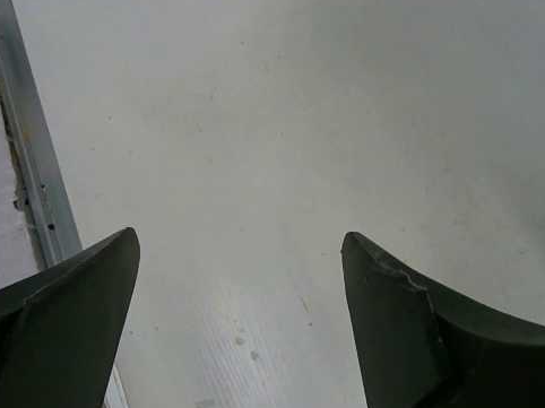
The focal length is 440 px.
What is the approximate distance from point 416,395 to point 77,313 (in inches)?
2.90

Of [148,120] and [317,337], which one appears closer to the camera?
[317,337]

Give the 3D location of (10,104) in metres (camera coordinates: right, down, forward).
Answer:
(-0.264, -0.100, 0.431)

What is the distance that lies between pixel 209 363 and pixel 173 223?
0.377ft

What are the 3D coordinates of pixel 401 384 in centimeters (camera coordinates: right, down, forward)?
(2.6, 3.7, 9.2)

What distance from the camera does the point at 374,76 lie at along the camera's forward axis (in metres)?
0.368

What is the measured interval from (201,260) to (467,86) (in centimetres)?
25.4

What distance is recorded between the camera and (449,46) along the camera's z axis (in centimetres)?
36.3

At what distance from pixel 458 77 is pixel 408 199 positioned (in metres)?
0.109

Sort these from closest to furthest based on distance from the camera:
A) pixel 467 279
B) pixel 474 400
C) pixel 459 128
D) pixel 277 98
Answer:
pixel 474 400
pixel 467 279
pixel 459 128
pixel 277 98

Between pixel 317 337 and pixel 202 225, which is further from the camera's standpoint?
pixel 202 225

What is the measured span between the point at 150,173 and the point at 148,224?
0.045 m

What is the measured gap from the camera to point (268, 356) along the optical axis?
332 mm

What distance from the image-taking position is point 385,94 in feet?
1.190

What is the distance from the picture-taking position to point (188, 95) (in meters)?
0.393

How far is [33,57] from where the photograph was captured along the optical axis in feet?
1.422

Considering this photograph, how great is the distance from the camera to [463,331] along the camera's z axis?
0.070m

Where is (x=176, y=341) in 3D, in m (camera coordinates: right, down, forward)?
(-0.075, 0.108, 0.345)

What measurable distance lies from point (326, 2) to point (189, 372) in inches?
13.08

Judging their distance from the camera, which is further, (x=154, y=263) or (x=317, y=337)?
(x=154, y=263)

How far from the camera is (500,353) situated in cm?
5.5

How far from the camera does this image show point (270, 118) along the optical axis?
0.375 metres

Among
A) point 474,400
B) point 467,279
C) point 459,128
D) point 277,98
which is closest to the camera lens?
point 474,400
